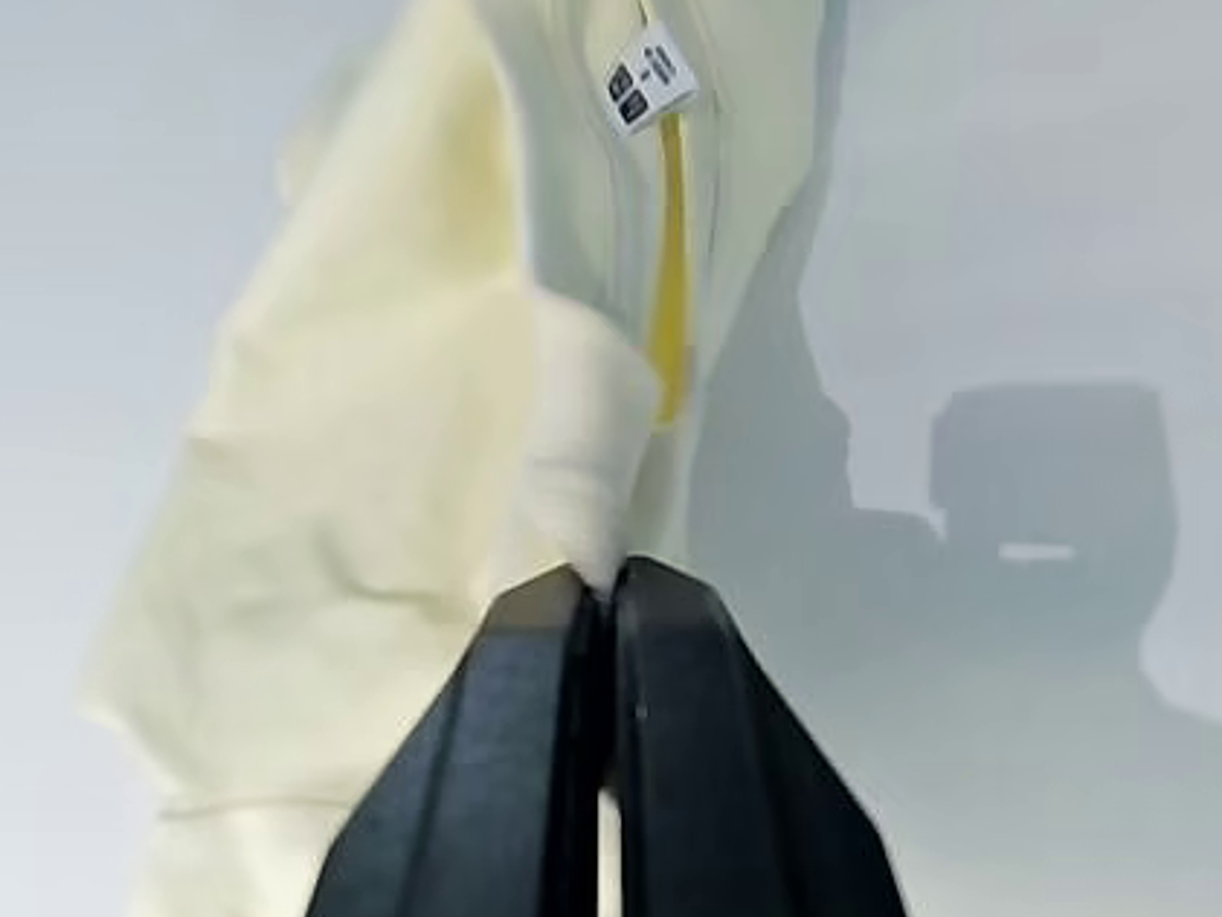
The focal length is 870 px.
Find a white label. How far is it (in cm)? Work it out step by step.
Pixel: (654, 76)
Edges: (623, 49), (662, 114)
Apparent span = sqrt((662 - 623)^2 + (114 - 49)^2) = 76 px
Physical span ≈ 1.4 cm
Depth = focal length * physical span / apparent span = 870 * 1.4 / 76 = 16.0 cm
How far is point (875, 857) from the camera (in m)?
0.06
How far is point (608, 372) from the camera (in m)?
0.10
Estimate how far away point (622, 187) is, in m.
0.14
